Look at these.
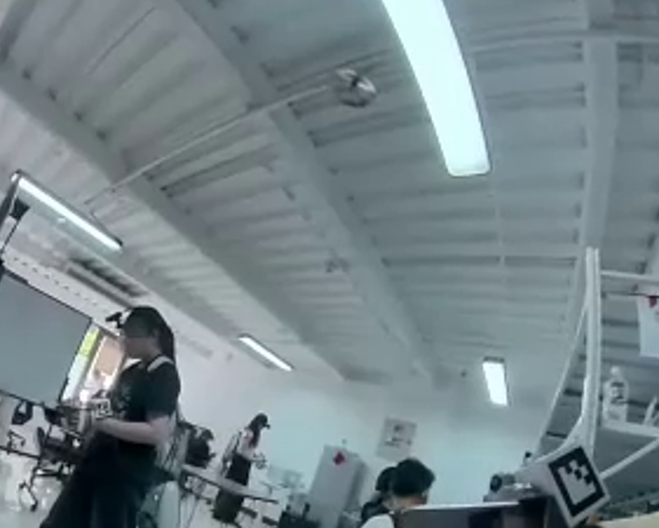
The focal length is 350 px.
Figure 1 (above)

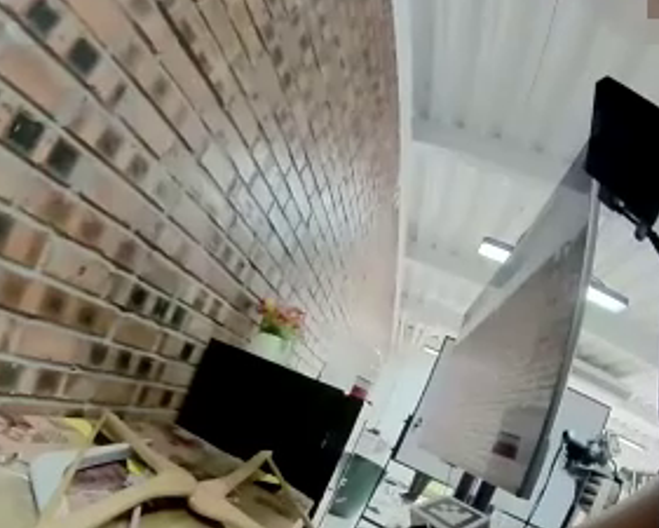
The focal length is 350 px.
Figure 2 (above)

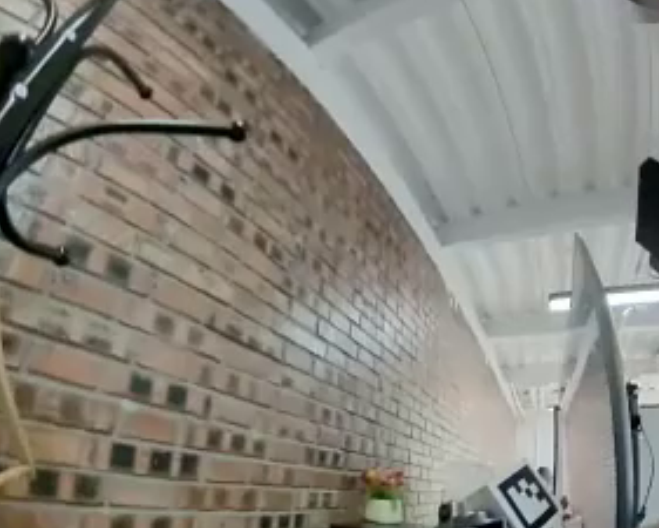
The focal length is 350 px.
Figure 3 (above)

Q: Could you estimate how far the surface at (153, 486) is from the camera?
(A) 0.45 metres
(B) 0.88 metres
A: A
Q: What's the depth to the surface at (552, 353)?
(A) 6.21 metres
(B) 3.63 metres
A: B
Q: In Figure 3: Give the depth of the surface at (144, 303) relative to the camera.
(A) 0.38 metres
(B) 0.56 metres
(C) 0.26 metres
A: B
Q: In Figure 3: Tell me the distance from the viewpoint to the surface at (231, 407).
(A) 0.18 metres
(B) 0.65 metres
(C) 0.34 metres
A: B
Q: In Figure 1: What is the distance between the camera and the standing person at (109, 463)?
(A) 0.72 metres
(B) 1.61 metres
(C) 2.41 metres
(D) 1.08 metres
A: D
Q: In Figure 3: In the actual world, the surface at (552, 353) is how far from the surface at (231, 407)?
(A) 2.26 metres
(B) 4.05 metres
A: B
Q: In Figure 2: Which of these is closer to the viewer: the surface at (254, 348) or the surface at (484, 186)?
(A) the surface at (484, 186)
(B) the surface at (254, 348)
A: B
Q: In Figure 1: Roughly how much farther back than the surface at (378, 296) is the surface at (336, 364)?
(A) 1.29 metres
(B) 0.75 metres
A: A
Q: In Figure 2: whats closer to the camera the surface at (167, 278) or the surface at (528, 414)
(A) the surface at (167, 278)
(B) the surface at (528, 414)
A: B
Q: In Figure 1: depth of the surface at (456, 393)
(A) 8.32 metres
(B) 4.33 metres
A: B
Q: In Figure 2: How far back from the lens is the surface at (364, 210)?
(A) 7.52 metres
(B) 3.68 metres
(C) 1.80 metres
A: C
